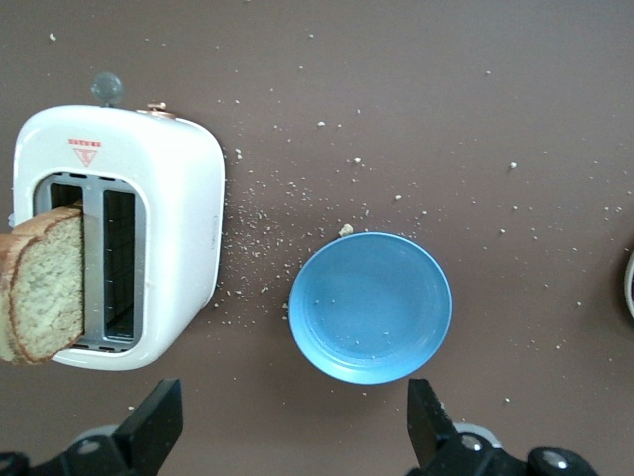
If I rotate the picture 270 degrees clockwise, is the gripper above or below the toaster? above
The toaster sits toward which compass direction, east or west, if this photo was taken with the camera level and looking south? east
